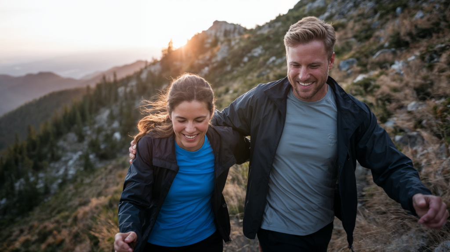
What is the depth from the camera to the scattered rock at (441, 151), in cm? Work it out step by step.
Opposite edges: (443, 142), (443, 159)
Actual size parallel to the image plane ≈ 22.0 cm
Apparent size = 159 − 142 = 17 px
Focal length ≈ 220 px
Distance from the camera = focal length × actual size / apparent size = 220 × 22.0 / 17 = 284.7 cm
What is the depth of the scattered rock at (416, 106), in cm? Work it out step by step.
Opposite edges: (407, 109), (424, 103)
Actual size parallel to the image plane ≈ 35.9 cm
Apparent size = √((424 − 407)² + (109 − 103)²) = 18 px
Distance from the camera = focal length × actual size / apparent size = 220 × 35.9 / 18 = 438.8 cm
